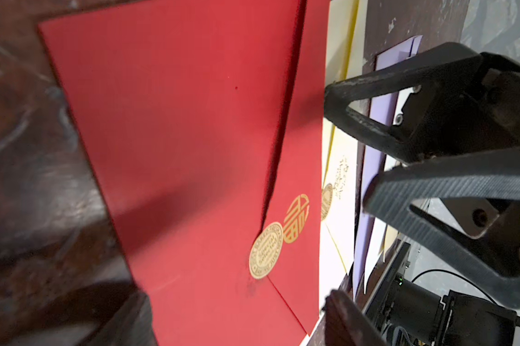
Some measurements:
Q: i'm wondering: would 20 cm forward leave the fingertips short of the round gold seal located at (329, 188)?
A: No.
Q: If the gripper's fingertips can go 12 cm, is the red envelope close enough to reach in a straight line?
A: Yes.
Q: In image coordinates, is the red envelope located right or left of the round gold seal?
A: Left.
Q: On the screen, to get to the round gold seal, which vertical direction does the red envelope need to take?
A: Down.
